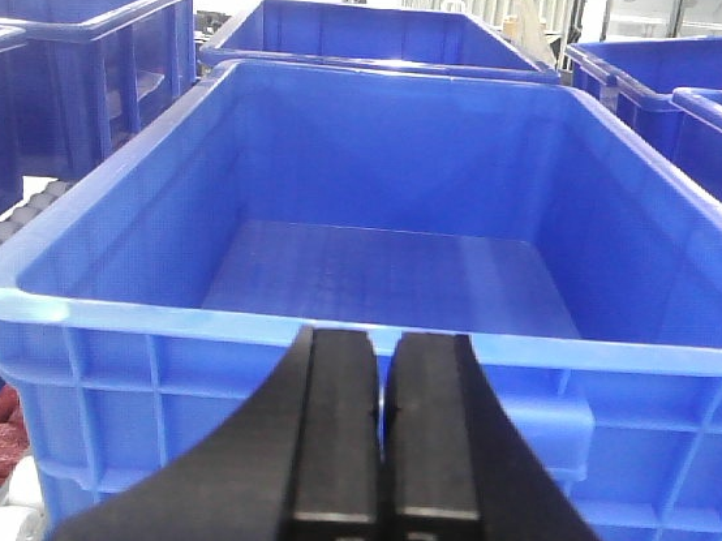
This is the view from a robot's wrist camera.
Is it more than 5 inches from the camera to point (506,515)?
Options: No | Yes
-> No
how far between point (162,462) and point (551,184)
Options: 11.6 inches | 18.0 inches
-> 18.0 inches
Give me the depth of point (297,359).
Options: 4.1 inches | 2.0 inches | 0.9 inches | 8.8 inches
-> 4.1 inches
